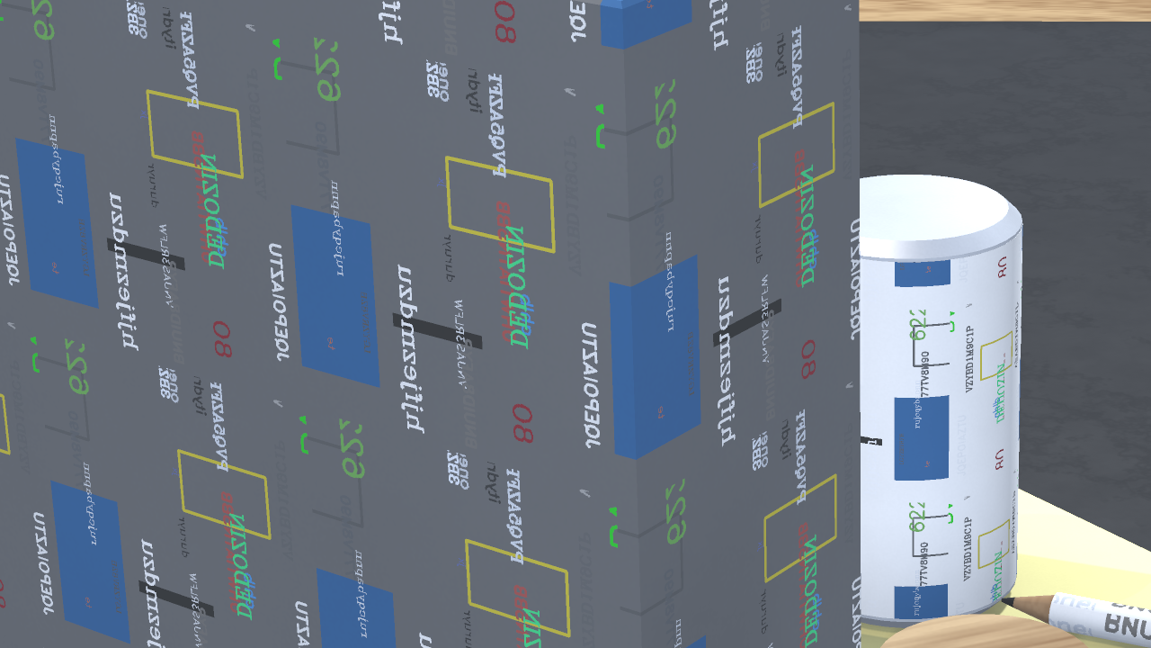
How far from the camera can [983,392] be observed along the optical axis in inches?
36.75

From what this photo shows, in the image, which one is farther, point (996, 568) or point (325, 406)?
point (996, 568)

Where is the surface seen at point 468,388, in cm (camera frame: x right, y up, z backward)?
(-1.5, -0.9, -46.7)

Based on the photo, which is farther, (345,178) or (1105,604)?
(1105,604)

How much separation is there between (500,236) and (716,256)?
31 mm

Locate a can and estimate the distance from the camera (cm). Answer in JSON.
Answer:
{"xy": [938, 397], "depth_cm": 92.8}

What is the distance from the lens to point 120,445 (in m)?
0.521

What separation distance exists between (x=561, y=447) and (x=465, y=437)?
18 millimetres

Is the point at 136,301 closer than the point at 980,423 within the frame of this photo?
Yes

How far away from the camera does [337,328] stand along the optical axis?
480 mm

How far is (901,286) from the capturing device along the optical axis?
91.5 centimetres

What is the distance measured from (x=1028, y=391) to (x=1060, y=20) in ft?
4.101

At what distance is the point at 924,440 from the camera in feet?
3.058

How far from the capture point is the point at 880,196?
95.0 centimetres

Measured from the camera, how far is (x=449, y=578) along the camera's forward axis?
0.482m

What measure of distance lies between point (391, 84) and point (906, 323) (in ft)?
1.567

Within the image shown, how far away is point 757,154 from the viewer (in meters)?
0.460

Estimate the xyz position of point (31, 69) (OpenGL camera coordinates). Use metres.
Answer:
(-0.085, 0.040, -0.506)
